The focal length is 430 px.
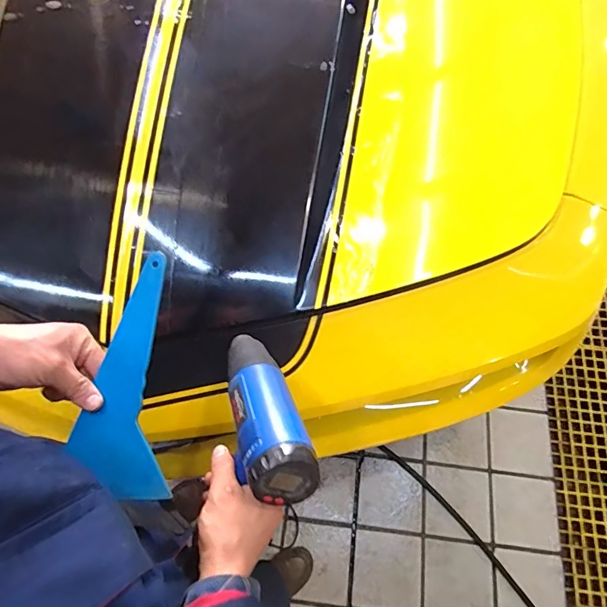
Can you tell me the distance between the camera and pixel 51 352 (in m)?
0.424

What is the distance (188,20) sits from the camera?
28.99 inches

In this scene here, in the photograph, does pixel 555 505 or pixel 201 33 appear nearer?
pixel 201 33

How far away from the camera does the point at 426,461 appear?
1414mm

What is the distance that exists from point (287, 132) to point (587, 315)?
644 millimetres

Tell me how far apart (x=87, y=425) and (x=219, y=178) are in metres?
0.514

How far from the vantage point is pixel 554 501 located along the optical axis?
1.381m

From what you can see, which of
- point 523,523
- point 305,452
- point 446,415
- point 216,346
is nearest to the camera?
point 305,452

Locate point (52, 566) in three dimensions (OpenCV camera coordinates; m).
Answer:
(-0.157, 0.165, 0.272)

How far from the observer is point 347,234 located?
2.299 ft

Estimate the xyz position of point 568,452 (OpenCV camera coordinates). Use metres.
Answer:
(0.891, 0.500, 1.454)

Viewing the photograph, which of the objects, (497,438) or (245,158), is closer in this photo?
(245,158)

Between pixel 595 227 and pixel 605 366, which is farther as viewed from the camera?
pixel 605 366

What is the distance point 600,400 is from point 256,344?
148.4 cm

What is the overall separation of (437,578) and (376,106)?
1.295 metres

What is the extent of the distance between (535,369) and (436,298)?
35.4 cm

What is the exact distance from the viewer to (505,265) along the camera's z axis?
29.17 inches

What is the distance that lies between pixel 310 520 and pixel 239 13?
4.343 ft

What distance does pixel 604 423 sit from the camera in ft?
4.882

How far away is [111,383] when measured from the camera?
0.462m

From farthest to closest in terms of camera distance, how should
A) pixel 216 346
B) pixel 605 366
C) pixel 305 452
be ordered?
pixel 605 366, pixel 216 346, pixel 305 452

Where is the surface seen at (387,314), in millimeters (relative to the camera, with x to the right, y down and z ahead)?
(139, 18, 715)

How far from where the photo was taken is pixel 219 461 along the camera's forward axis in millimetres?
466
